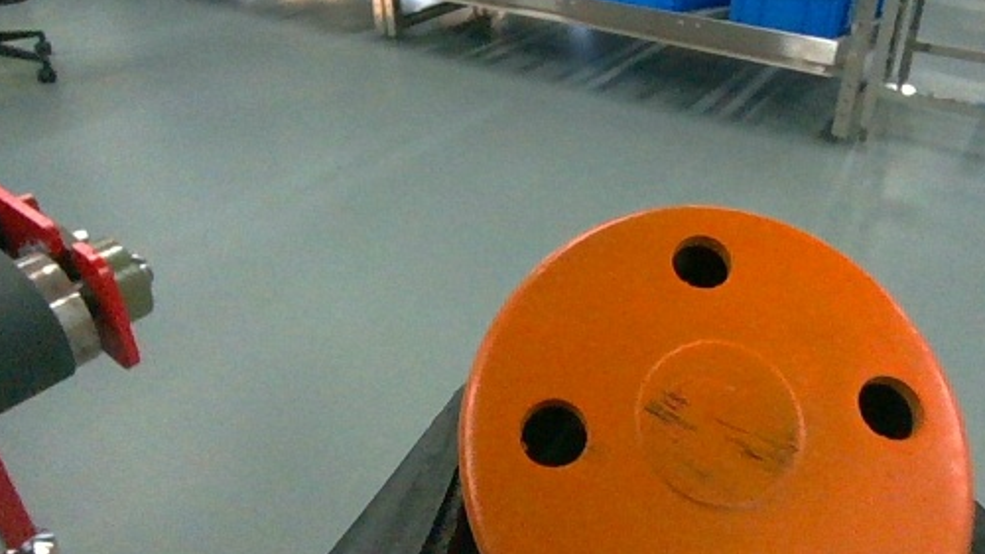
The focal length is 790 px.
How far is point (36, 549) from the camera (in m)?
1.185
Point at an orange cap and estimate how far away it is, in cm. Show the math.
Pixel: (716, 456)
Endpoints: (461, 444), (966, 444)
Size in the image = 966 - 461 = 505 px
Actual size ~ 4.5 cm
Depth = focal length * actual size / size in the image = 790 * 4.5 / 505 = 7.0 cm
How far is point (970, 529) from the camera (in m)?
0.067
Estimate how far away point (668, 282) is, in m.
0.072
